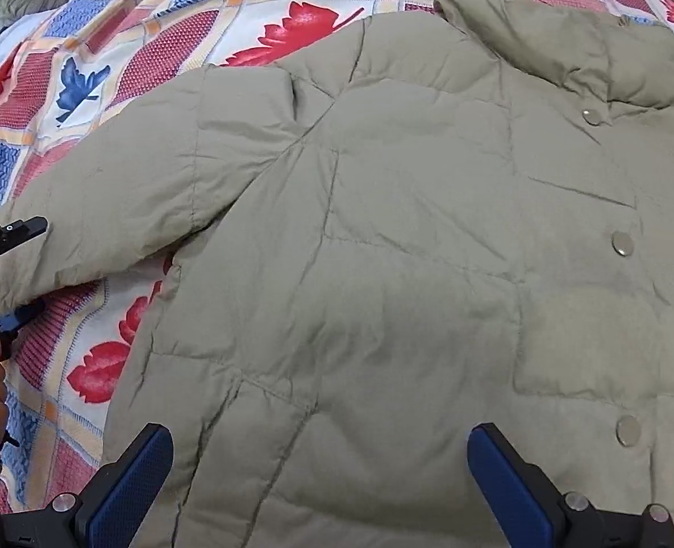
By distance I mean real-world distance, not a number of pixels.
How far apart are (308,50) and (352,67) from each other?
5.0 cm

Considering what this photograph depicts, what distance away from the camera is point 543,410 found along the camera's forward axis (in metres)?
0.120

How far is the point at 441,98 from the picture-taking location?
199 millimetres

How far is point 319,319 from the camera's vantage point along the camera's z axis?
0.506 feet

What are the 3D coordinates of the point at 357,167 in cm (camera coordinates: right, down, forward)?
(1.1, -5.8, 18.6)

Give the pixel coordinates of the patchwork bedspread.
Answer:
[61, 88]

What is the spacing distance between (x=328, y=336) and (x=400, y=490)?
0.072 meters

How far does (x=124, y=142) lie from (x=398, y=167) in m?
0.205

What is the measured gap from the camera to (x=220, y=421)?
0.143 meters

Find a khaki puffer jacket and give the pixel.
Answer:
[441,280]

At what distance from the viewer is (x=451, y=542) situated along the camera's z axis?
0.333 feet

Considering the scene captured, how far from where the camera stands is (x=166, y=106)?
0.224 meters

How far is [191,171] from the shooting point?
7.69 inches

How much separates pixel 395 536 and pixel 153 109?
1.029 ft

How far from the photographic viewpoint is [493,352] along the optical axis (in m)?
0.136

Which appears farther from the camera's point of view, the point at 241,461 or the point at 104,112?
the point at 104,112

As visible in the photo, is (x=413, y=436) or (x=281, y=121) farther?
(x=281, y=121)

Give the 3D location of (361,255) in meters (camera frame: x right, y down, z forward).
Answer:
(0.011, -0.009, 0.164)

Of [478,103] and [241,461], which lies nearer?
[241,461]
